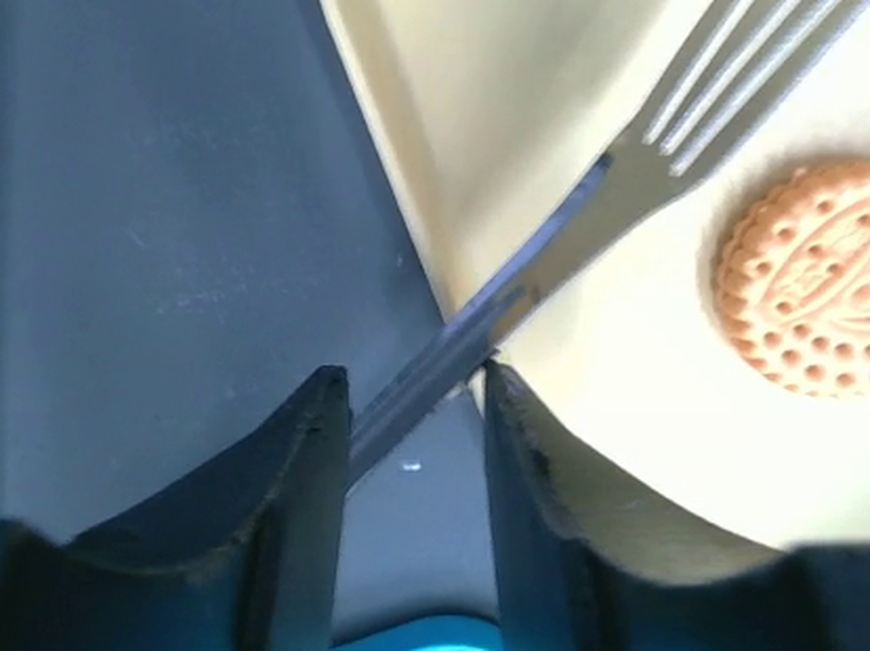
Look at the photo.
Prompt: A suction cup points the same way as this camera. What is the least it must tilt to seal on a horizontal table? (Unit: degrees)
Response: 23 deg

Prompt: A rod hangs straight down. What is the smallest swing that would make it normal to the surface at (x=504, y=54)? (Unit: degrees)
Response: 0 deg

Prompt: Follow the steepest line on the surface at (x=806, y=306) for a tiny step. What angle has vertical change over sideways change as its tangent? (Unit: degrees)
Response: 2 deg

